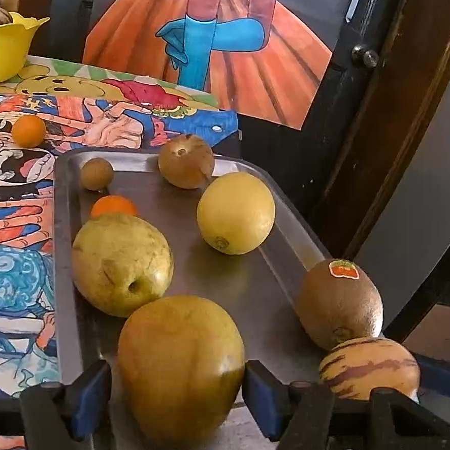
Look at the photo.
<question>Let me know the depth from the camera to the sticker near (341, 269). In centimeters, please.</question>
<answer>21.0 centimeters</answer>
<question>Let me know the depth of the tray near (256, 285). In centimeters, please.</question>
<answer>25.5 centimeters</answer>
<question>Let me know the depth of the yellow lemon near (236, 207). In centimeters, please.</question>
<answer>24.0 centimeters</answer>
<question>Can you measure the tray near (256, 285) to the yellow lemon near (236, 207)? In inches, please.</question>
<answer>2.2 inches</answer>
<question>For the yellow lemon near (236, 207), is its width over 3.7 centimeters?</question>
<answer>Yes</answer>
